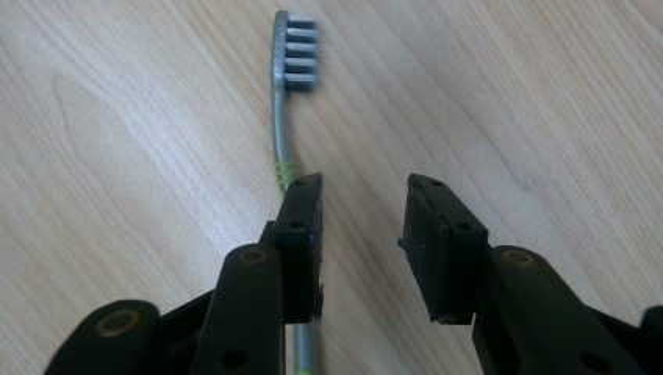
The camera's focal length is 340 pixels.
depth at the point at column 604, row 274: 14.5 cm.
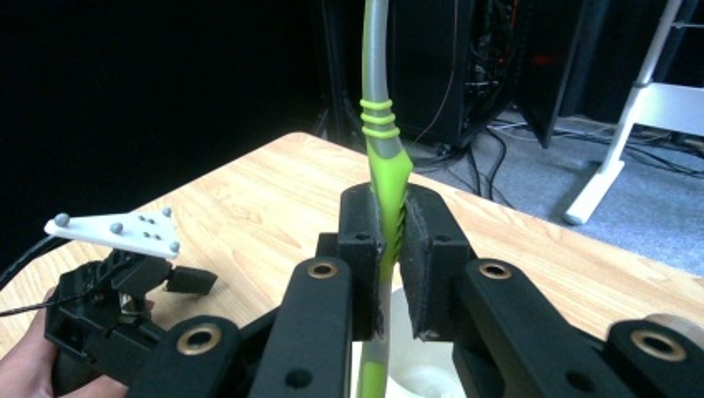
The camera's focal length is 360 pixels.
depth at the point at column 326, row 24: 124.0 cm.
